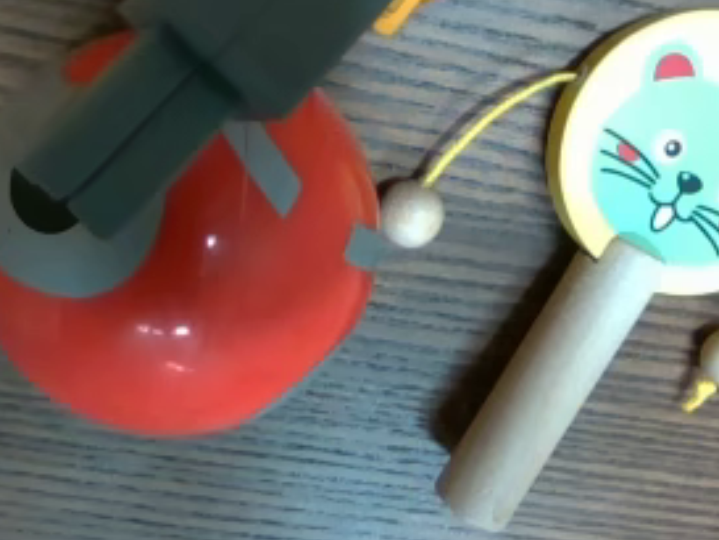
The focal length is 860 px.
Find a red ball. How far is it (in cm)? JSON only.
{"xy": [169, 356], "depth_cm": 10.3}
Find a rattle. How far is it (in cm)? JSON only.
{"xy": [696, 122], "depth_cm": 14.6}
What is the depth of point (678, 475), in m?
0.18
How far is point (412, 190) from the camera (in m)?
0.15
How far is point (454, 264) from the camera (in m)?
0.16
